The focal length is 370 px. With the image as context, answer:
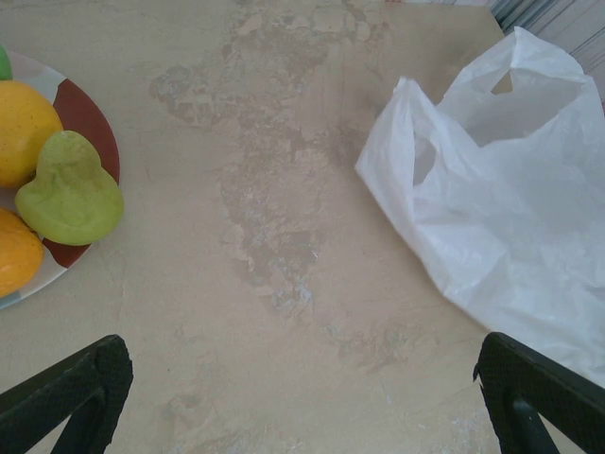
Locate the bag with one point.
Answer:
(510, 199)

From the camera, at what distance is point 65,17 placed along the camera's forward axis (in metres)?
0.383

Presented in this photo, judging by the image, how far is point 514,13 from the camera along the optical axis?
2.324 ft

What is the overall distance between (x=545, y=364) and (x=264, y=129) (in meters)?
0.386

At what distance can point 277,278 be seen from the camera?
36.6 cm

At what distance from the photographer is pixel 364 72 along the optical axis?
0.516 metres

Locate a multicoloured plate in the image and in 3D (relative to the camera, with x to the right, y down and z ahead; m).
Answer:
[87,118], at (-0.201, -0.101, 0.348)

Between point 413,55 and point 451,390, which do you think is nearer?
point 451,390

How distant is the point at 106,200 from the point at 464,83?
17.89 inches

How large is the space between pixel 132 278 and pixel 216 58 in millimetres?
274

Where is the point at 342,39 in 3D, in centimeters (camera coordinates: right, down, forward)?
(6.3, -26.5, 52.4)

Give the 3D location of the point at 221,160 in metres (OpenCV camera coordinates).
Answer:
(-0.081, -0.068, 0.390)

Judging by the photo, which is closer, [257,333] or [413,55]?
[257,333]

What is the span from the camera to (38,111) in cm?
27.2

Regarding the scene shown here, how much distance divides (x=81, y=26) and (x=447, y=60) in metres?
0.521

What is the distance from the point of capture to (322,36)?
511 mm

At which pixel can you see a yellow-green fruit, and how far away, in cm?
[68,194], 26.1 cm

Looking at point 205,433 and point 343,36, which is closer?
point 205,433

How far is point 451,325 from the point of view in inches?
16.49

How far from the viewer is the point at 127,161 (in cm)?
35.3
